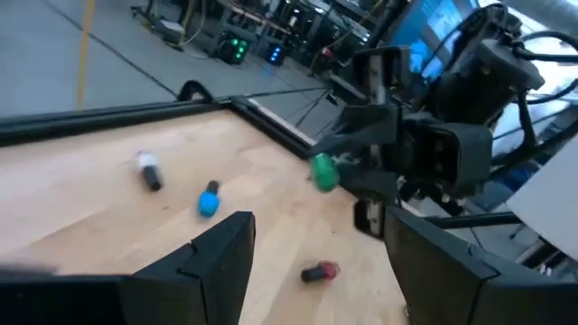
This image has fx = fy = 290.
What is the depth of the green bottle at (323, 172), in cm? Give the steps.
True size ≈ 1.9 cm
Opposite edges: (311, 178), (335, 167)
Size in the image = √((335 − 311)² + (178 − 167)²) = 26 px
Depth = focal length × true size / size in the image = 290 × 1.9 / 26 = 21.2 cm
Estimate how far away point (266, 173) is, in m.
0.518
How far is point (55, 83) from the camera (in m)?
1.907
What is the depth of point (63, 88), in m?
1.907
